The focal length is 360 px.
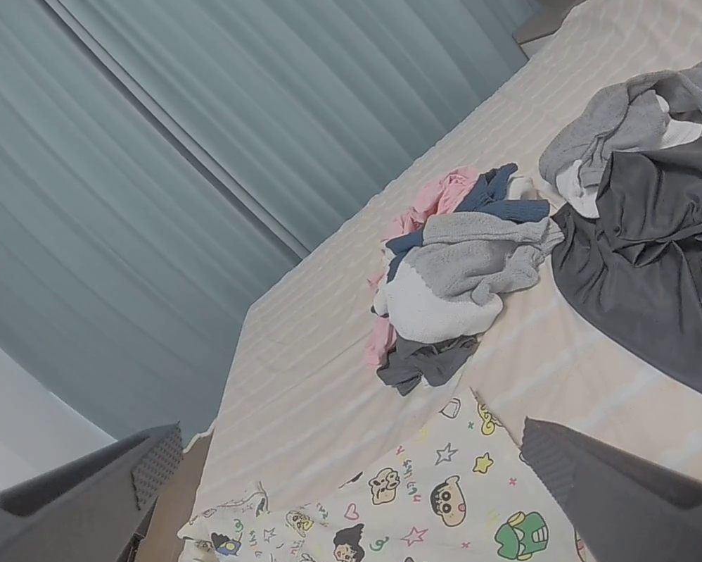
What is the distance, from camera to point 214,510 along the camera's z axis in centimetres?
54.1

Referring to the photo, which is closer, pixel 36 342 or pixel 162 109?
pixel 162 109

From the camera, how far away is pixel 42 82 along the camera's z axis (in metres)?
1.09

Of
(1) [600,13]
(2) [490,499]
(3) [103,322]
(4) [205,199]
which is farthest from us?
(3) [103,322]

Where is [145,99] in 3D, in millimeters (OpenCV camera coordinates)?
(-818, -703, 1206)

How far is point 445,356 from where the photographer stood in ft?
1.56

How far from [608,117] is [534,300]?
28.1 centimetres

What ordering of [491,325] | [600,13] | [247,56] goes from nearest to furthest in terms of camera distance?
[491,325]
[600,13]
[247,56]

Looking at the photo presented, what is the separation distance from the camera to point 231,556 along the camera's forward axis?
457 millimetres

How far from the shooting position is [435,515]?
1.093 ft

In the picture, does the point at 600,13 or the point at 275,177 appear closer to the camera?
the point at 600,13

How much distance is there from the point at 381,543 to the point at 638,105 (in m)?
0.62

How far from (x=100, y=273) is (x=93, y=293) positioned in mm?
118

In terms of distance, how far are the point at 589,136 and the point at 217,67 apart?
4.311 feet

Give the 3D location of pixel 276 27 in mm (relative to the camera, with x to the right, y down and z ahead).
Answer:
(-284, -963, 1182)

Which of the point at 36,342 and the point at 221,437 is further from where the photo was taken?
the point at 36,342

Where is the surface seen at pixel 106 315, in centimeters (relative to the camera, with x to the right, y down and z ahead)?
(-119.4, 19.1, 157.6)

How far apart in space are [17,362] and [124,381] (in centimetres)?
64.8

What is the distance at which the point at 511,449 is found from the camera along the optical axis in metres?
0.32

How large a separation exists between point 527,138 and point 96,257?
5.714 ft

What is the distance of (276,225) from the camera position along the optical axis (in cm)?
149.8

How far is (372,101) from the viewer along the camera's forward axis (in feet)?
4.47

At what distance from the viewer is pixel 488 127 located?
92.7 cm
